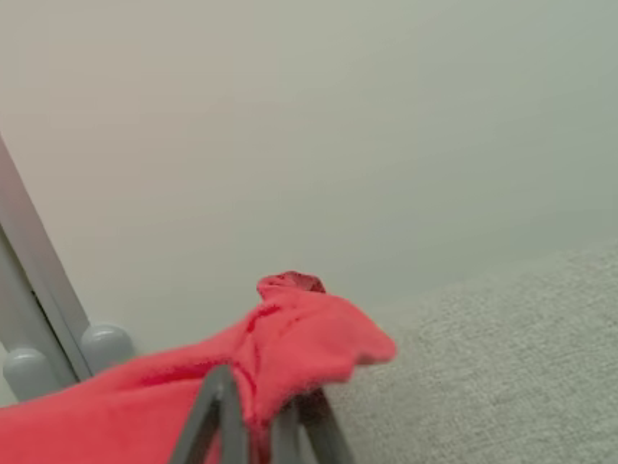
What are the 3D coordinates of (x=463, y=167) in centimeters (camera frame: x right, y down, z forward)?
(11.1, -4.5, 54.5)

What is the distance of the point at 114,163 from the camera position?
0.503 m

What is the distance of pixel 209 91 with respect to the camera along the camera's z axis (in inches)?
19.43

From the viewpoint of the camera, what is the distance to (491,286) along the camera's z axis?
268mm

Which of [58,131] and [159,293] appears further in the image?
[159,293]

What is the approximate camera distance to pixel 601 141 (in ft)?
1.815

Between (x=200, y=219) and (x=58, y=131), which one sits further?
(x=200, y=219)

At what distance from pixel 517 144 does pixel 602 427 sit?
382mm

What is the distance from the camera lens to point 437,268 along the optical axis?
0.578m

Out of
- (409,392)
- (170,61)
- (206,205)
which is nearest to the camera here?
(409,392)

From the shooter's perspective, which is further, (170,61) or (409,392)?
(170,61)

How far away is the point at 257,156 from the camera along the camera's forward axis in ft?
1.699

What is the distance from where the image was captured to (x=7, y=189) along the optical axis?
0.499 meters

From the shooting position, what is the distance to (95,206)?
1.686 ft

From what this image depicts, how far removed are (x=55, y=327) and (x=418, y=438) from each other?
42.6 cm

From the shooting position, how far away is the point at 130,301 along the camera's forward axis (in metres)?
0.551

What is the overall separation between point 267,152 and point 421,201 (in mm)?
123

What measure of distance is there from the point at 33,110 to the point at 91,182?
6.2cm

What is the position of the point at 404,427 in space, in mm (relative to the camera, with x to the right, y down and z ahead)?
(27, 55, 200)

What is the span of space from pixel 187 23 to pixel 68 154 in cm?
12.1

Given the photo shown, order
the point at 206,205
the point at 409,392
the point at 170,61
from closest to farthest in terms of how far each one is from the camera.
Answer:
the point at 409,392, the point at 170,61, the point at 206,205

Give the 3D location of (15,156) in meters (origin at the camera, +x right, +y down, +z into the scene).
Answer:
(-0.205, -0.053, 0.490)

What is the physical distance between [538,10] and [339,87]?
0.450ft
